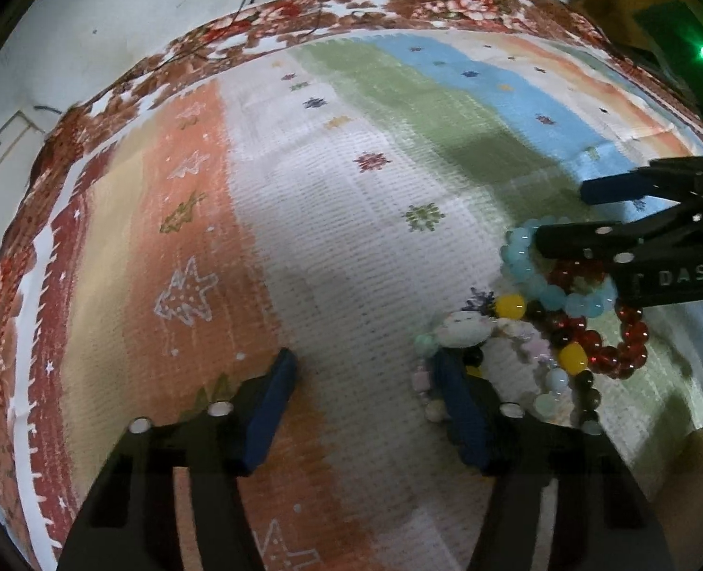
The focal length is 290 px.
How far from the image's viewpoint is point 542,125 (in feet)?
0.625

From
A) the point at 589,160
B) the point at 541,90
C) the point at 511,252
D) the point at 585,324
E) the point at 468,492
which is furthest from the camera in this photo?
the point at 541,90

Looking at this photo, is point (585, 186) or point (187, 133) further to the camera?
point (187, 133)

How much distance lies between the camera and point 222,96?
0.278m

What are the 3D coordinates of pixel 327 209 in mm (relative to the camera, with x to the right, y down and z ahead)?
(-14, -42, 157)

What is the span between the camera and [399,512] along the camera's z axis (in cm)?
8.0

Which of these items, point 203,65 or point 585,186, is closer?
point 585,186

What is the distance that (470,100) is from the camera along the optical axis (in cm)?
21.5

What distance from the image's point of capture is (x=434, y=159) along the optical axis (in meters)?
0.173

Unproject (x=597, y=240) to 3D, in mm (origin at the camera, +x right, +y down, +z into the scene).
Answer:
(106, -19, 91)

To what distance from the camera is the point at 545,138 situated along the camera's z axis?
0.181m

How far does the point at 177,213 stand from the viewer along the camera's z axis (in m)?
0.174

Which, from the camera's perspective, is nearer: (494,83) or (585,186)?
(585,186)

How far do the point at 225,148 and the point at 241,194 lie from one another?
0.074 m

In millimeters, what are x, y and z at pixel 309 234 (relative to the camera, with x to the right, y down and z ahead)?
(-22, -26, 149)

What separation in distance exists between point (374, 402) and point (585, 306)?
3.97 inches

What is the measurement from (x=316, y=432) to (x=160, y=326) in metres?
0.100

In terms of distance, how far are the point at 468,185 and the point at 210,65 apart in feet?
1.750

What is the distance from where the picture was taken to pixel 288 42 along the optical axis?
0.383 metres

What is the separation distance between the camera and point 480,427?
0.068 metres

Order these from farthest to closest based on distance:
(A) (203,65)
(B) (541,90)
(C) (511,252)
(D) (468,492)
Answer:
(A) (203,65), (B) (541,90), (C) (511,252), (D) (468,492)

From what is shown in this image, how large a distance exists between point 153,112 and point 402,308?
1.559 ft

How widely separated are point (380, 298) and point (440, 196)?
0.074m
